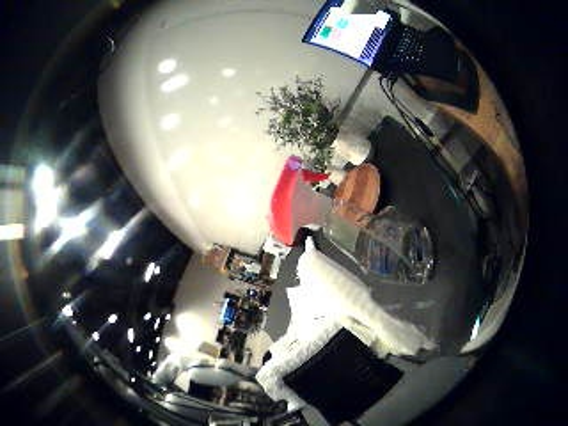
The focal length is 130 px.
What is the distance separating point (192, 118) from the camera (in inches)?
26.57

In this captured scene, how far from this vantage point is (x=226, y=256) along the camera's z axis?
2.463 meters

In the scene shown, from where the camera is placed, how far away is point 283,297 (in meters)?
0.727

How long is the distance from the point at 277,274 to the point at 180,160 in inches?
54.17

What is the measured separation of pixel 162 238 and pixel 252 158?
493.8 cm

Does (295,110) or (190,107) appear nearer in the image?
(295,110)

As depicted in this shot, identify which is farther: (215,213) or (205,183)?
(215,213)

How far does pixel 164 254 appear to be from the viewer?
3.716 m

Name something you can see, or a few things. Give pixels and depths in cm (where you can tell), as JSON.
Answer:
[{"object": "brown round board", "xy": [359, 189], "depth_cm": 38.5}, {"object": "spray bottle", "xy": [391, 249]}, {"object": "white cloth", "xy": [347, 306]}]

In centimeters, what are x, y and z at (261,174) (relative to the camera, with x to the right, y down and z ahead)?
(-15.7, -26.9, 96.6)

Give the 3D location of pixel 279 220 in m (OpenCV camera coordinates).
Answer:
(-0.003, 0.008, 0.108)

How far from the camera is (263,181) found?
1.018 metres

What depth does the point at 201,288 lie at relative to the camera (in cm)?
497.5

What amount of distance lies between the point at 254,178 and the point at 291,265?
68.6 centimetres

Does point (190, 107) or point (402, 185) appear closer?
point (402, 185)

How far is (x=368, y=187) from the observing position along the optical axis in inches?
13.57

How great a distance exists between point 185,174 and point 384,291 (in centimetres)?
165.0

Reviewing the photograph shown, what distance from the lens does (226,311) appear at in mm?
4053
